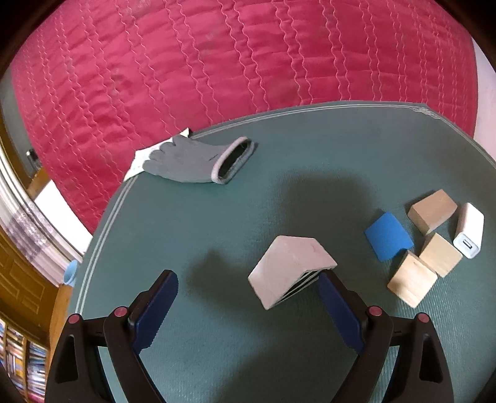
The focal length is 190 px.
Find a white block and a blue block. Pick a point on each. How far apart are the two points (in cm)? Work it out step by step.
White block: pixel (291, 263), depth ≈ 10.6 cm
Blue block: pixel (388, 238), depth ≈ 11.2 cm
Gap in the image plane ≈ 7.8 cm
Depth gap = 11.2 − 10.6 = 0.6 cm
Total distance = √(gap in the image plane² + depth gap²) = √(7.8² + 0.6²) = 7.8 cm
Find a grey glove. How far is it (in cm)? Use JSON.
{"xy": [183, 160], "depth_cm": 25.4}
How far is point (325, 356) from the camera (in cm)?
8.5
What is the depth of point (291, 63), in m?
0.29
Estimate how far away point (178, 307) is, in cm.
13.0
